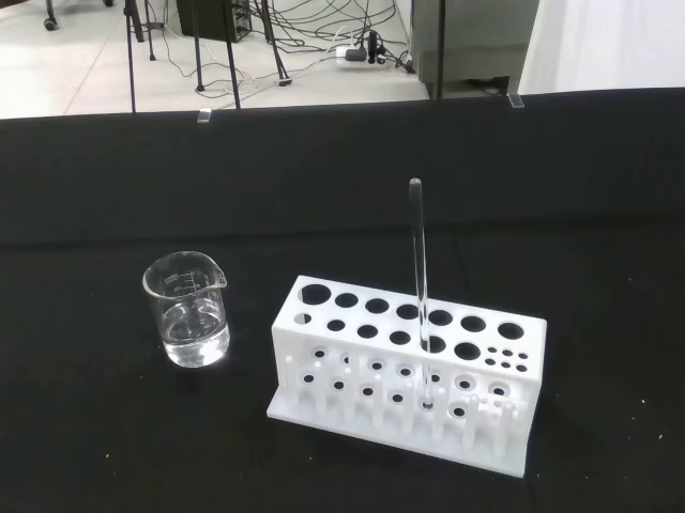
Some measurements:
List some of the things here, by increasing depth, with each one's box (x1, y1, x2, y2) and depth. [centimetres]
- white test tube rack: [268, 276, 546, 477], 56.8 cm
- glass beaker: [142, 251, 230, 368], 65.5 cm
- white power strip: [336, 45, 387, 69], 297.7 cm

